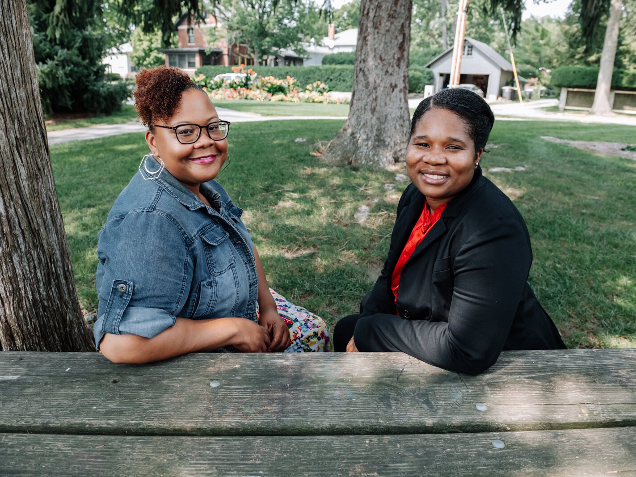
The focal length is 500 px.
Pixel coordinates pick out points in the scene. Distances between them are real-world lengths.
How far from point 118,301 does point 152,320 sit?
0.11 m

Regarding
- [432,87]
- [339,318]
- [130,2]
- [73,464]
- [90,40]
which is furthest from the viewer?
[432,87]

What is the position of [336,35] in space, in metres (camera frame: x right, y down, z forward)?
(2.58, -28.48, 70.17)

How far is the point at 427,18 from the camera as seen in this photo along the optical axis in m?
60.2

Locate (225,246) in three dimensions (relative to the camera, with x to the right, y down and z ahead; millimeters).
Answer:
(-330, 27, 1789)

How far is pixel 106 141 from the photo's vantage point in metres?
9.44

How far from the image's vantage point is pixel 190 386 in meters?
1.40

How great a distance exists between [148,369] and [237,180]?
4.93m

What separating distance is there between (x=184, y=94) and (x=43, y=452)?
3.82 feet

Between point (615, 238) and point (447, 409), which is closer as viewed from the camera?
point (447, 409)

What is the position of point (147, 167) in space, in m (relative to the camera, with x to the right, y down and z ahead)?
(-0.60, -0.25, 1.75)

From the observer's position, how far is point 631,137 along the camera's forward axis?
37.6 ft

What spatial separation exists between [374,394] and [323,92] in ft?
91.2

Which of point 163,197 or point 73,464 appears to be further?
point 163,197

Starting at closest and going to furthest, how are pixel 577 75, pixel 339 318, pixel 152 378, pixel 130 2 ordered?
1. pixel 152 378
2. pixel 339 318
3. pixel 130 2
4. pixel 577 75

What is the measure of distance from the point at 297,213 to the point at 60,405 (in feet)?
13.1

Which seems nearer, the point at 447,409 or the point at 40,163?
the point at 447,409

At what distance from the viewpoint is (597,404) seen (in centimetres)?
133

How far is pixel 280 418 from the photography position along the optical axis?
1.27m

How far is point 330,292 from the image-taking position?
12.4 ft

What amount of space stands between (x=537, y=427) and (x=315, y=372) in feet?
1.98

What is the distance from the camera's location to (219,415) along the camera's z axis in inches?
50.3

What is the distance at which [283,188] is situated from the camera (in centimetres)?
602
